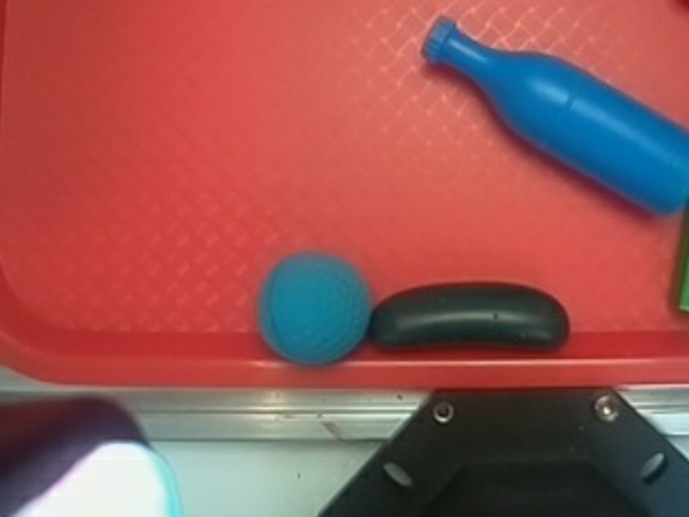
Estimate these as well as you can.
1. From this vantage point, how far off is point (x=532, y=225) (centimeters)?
28
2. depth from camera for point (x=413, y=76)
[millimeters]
286
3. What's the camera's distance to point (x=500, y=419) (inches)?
10
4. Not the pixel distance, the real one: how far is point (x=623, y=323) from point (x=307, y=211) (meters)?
0.13
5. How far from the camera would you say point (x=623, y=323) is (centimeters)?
28
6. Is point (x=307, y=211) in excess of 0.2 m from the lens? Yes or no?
Yes.
